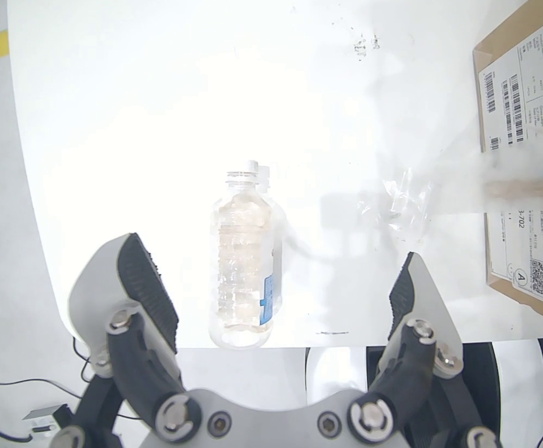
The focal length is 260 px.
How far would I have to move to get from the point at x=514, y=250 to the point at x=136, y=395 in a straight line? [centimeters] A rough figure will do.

30 cm

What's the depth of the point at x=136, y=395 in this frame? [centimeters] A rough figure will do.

6 cm

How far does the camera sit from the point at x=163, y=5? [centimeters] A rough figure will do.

27 cm

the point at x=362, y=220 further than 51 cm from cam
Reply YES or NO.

NO

